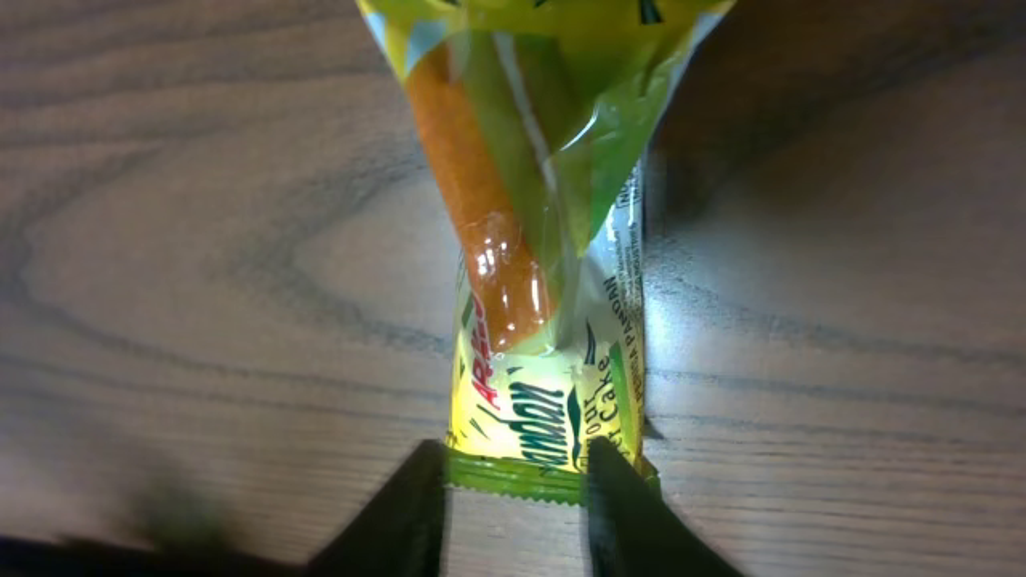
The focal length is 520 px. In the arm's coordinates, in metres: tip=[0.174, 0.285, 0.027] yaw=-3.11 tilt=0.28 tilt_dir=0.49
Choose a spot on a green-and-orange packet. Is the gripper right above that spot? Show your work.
Green-and-orange packet: pixel (539, 77)
Spot straight below the gripper: (524, 421)
Gap right in the image ≈ 0.001 m
Gap up in the image ≈ 0.067 m
Image right, in the arm's axes = (cos(yaw), sin(yaw)) = (cos(-3.11), sin(-3.11)) = (-1.000, -0.032)
Image up, in the arm's axes = (-sin(yaw), cos(yaw)) = (0.032, -1.000)
Move = gap right × image right + gap up × image up = 0.001 × (-1.000, -0.032) + 0.067 × (0.032, -1.000) = (0.001, -0.067) m
Goal = tip + move = (0.174, 0.285) + (0.001, -0.067) = (0.175, 0.218) m
Length of the move = √(0.001² + (-0.067)²) = 0.067 m
Lined up (within 0.02 m)? 0.067 ≥ 0.02, so no
